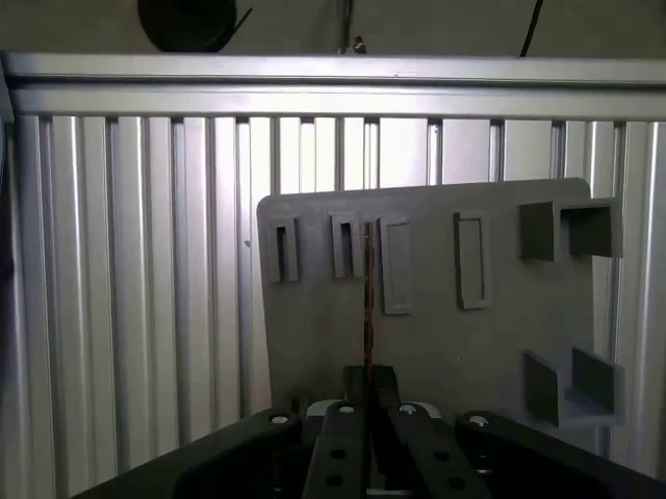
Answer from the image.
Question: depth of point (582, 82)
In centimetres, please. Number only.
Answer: 25.3

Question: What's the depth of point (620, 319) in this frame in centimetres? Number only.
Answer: 26.5

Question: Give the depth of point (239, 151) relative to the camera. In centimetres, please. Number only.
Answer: 25.3

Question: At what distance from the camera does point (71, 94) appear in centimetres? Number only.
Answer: 24.5

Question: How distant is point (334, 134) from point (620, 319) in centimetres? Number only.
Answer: 22.0

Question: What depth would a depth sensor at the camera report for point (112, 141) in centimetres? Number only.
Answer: 25.2

